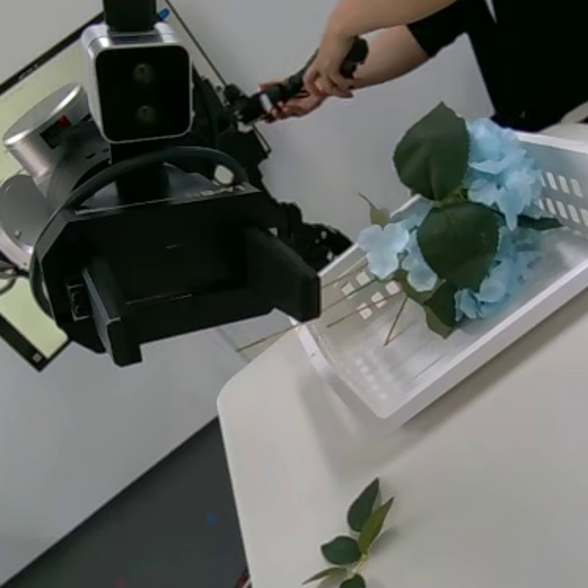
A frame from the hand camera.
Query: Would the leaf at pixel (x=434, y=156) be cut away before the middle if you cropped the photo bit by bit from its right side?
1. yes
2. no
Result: 1
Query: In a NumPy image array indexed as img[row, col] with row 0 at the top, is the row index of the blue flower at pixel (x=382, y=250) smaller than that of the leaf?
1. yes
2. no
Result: 2
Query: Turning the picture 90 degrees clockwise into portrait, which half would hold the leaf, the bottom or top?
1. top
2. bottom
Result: 2
